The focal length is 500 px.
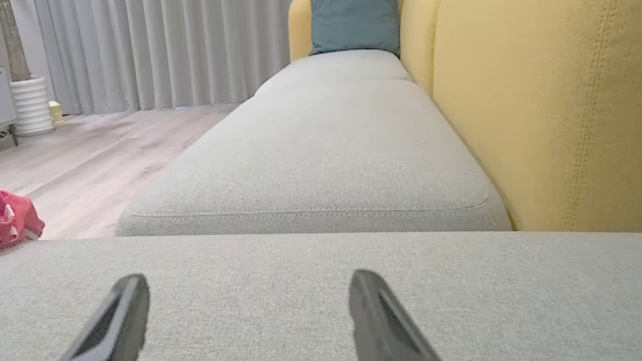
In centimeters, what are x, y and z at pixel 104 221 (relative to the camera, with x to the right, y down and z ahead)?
(-74.3, 13.4, 162.0)

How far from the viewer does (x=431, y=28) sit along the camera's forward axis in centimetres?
169.6

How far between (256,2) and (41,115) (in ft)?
5.64

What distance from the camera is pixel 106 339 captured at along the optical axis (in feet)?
0.27

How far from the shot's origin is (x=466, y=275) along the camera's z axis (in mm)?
376

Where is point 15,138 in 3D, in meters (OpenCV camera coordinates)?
(-1.969, -0.289, 3.014)

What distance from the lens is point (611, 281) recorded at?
36.8 centimetres

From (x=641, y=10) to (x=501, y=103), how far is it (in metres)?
0.28

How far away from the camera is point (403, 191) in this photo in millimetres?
678

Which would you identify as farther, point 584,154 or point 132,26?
point 132,26

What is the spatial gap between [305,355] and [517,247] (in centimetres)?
22.8

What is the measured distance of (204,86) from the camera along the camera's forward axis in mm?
3914

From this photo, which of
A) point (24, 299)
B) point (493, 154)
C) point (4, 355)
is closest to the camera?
point (4, 355)

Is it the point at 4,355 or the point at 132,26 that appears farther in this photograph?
the point at 132,26

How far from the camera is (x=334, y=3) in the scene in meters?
2.79

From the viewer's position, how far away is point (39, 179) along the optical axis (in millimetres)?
2150

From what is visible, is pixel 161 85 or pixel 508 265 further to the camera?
pixel 161 85

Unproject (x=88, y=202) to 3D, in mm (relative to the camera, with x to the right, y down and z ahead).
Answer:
(-897, 76, 1819)

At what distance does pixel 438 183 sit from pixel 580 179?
16.6 cm

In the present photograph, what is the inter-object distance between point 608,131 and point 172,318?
478 mm

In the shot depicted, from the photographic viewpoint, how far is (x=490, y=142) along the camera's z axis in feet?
2.74

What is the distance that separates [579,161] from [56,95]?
14.188 ft

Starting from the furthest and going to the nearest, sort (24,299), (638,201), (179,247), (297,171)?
(297,171), (638,201), (179,247), (24,299)
